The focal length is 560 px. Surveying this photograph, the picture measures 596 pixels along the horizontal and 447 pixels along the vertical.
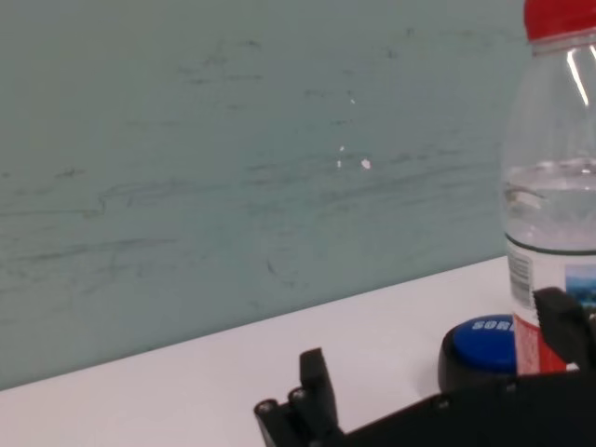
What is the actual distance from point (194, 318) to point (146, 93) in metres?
0.196

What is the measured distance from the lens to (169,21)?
0.438 m

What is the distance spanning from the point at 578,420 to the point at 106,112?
40.7 cm

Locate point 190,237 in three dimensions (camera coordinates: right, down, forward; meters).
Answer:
(-0.099, 0.003, 0.482)

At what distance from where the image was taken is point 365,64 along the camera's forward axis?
19.51 inches

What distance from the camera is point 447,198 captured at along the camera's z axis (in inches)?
21.76

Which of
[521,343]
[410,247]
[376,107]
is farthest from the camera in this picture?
[410,247]

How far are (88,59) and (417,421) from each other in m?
0.398

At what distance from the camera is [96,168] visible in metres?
0.446

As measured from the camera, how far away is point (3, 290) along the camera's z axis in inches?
17.55

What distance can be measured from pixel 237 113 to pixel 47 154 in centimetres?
15.2

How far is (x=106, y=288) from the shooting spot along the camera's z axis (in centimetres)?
47.0

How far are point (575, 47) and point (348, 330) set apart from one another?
0.304 m

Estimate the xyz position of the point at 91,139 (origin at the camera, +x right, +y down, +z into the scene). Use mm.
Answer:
(-167, -74, 440)

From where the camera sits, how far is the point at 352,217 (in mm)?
525

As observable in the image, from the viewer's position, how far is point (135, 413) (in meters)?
0.397

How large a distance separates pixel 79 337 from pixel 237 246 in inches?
5.94

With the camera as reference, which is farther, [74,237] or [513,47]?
[513,47]

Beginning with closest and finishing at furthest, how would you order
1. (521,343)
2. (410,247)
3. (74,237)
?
1. (521,343)
2. (74,237)
3. (410,247)

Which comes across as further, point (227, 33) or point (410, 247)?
point (410, 247)

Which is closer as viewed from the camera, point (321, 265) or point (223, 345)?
point (223, 345)

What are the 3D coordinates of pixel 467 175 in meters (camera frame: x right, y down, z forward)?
(0.160, -0.058, 0.554)

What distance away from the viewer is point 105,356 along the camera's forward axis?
484 millimetres
